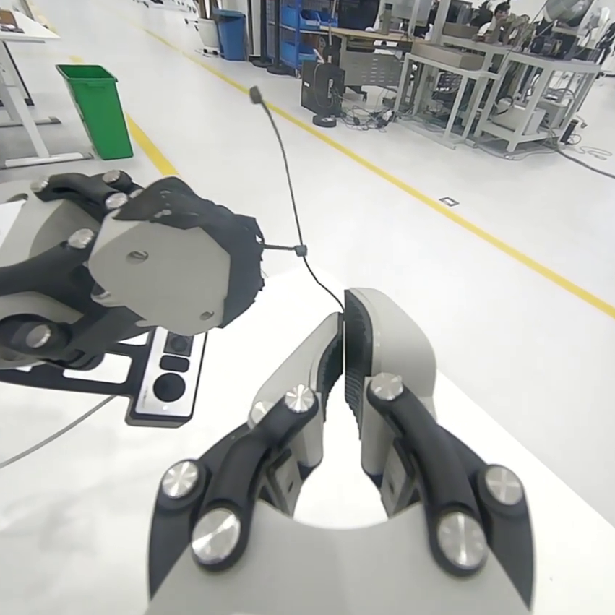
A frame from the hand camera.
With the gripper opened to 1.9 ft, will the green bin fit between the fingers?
yes
